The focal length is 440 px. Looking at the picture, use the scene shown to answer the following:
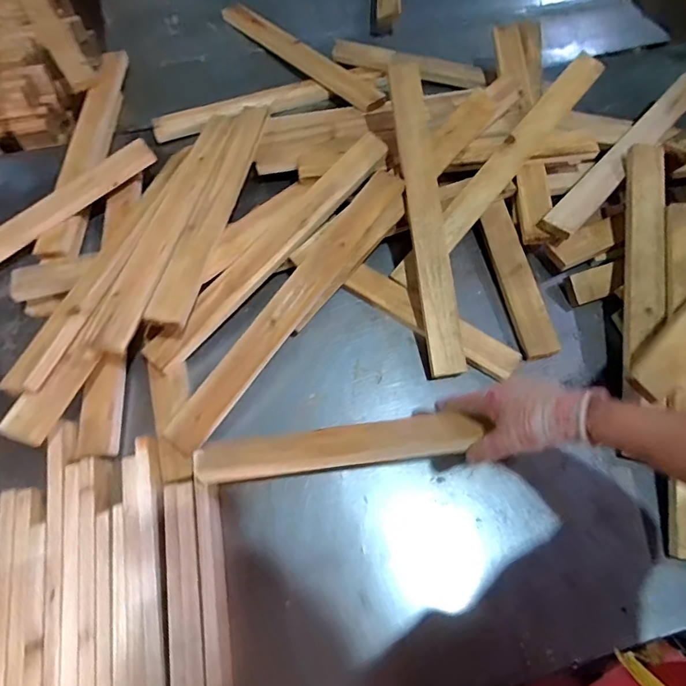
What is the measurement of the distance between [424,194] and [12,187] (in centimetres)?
75.4

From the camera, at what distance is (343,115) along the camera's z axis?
0.865 m

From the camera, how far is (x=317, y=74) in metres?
0.926

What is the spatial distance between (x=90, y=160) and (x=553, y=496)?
3.161 ft

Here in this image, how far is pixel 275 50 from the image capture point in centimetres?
97.4

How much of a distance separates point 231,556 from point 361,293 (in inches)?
16.58

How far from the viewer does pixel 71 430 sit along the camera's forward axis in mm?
603

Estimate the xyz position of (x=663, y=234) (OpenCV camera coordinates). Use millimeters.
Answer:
(496, -168, 689)

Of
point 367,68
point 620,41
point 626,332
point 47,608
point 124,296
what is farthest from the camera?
point 620,41

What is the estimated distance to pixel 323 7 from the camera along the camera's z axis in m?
1.171

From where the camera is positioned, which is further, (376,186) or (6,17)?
(6,17)

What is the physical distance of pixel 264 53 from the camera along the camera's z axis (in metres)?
0.980

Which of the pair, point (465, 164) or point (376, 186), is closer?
point (376, 186)

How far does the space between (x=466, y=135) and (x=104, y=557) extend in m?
0.806

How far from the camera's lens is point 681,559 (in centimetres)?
56.6

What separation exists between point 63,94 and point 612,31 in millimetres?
1325

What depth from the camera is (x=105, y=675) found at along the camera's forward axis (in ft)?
1.543

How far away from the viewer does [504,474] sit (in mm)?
611

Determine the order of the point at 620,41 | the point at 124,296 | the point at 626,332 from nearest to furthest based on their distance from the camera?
1. the point at 124,296
2. the point at 626,332
3. the point at 620,41

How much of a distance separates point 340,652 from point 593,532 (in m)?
0.362

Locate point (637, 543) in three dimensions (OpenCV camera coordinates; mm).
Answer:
(387, 263, 584)

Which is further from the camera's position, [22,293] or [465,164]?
[465,164]

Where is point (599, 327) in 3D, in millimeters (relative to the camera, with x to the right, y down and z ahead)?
(414, -26, 717)
